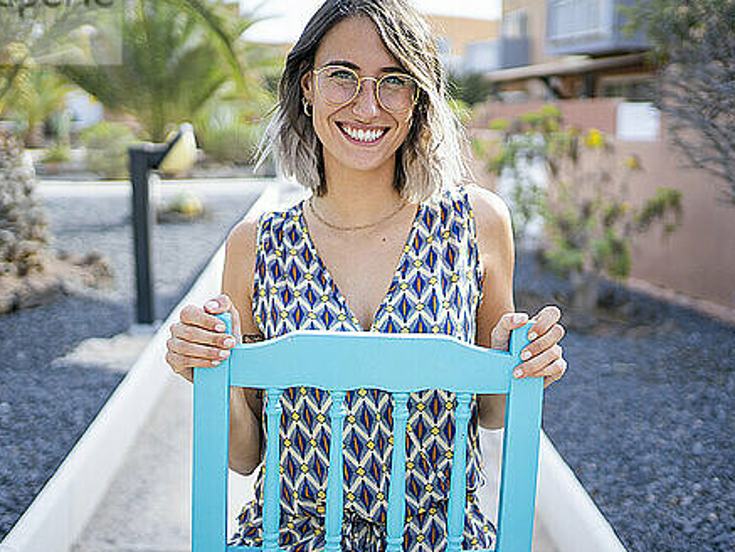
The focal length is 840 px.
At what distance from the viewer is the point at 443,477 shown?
167 cm

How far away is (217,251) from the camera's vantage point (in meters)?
7.67

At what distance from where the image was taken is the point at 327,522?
1.33m

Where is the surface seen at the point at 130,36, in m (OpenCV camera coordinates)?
(-3.56, -3.60, 12.62)

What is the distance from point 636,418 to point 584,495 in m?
1.24

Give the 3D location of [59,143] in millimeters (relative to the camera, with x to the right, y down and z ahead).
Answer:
(-6897, -2959, 18852)

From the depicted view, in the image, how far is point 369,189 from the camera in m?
1.86

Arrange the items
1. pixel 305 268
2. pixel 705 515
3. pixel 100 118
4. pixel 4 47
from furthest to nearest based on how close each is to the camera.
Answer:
pixel 100 118 → pixel 4 47 → pixel 705 515 → pixel 305 268

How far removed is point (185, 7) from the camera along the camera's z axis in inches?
252

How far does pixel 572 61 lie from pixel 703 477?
17.4 meters

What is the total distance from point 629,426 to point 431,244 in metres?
2.51

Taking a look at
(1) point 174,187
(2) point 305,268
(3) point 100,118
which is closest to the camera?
(2) point 305,268

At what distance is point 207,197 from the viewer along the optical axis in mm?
11549

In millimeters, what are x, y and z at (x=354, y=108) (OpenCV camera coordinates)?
(-27, -332, 1665)

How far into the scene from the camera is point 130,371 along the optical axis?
13.9ft

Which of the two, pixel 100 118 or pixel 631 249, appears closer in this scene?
pixel 631 249

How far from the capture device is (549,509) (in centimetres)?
303

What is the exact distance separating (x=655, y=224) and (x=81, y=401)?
4.75 metres

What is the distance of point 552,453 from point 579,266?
2.81 metres

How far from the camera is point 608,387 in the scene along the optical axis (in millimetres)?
4470

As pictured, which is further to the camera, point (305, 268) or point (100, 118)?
point (100, 118)

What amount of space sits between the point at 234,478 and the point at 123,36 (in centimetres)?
1071

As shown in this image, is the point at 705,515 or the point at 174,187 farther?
the point at 174,187
